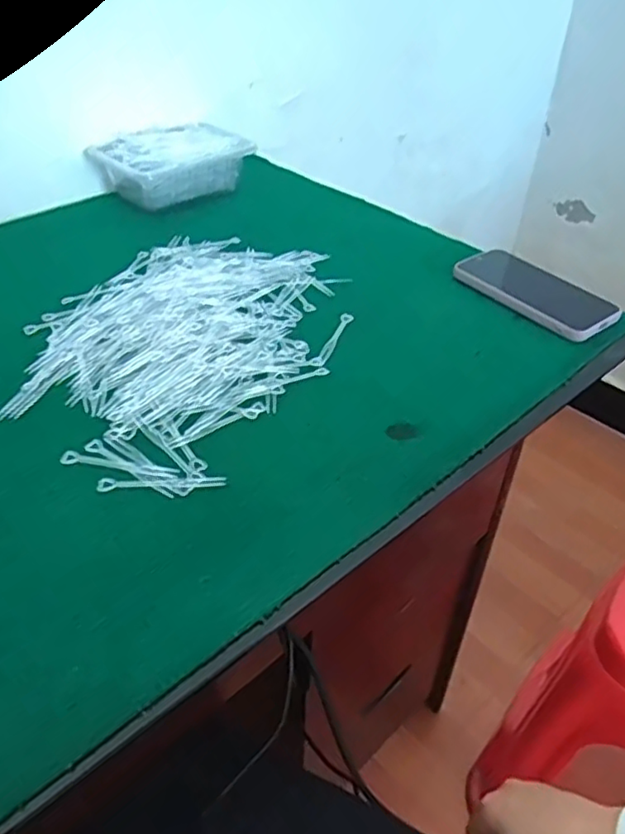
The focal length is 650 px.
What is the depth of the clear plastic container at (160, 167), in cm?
81.8
